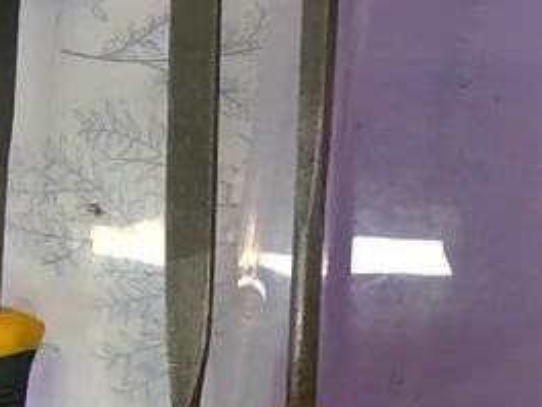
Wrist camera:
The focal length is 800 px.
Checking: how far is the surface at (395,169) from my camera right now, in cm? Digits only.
17.7

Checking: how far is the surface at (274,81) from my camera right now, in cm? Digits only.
18.5

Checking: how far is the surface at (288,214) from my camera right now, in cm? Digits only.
18.6

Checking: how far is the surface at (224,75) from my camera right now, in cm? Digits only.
18.9

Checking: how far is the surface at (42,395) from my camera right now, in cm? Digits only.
21.3

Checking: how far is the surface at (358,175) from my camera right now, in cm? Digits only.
18.0

